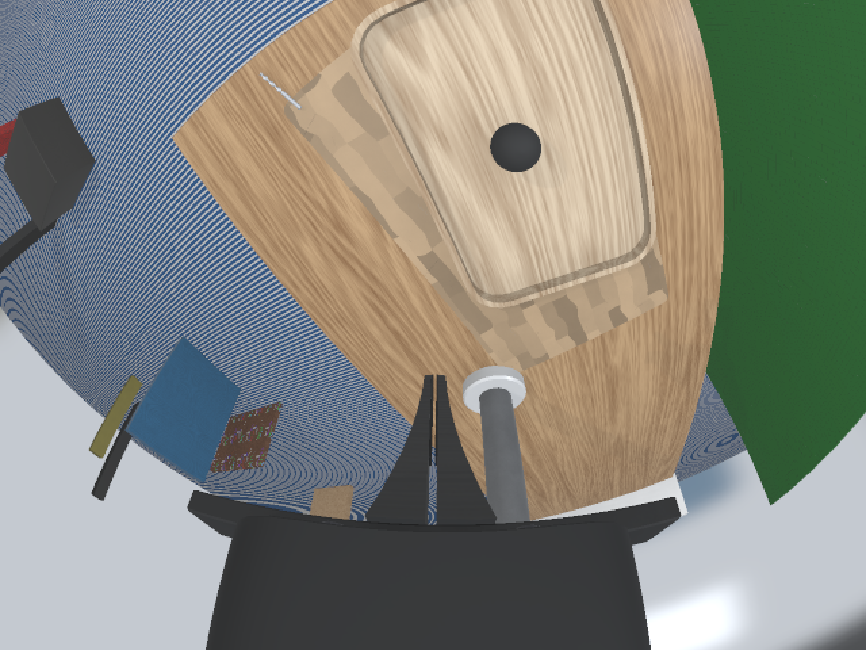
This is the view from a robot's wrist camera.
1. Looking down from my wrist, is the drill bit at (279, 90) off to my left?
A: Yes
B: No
A
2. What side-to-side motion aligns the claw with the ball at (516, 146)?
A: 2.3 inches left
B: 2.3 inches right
B
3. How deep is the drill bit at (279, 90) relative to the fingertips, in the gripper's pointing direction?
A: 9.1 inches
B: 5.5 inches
A
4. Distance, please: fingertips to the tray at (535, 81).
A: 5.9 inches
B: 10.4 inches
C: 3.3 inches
B
